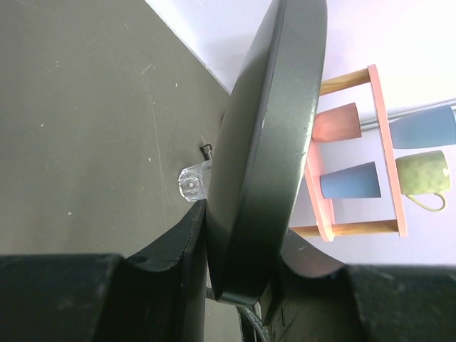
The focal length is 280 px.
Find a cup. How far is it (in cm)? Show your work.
Location: (431, 127)
Edges: (421, 111), (425, 147)
Apparent size = sqrt((425 - 421)**2 + (147 - 111)**2) = 36 px
Actual size ~ 7.2 cm
Depth = focal length * actual size / apparent size = 280 * 7.2 / 36 = 56.0 cm
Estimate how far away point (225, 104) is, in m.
0.75
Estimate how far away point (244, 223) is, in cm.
7.5
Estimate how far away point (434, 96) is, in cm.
83.3
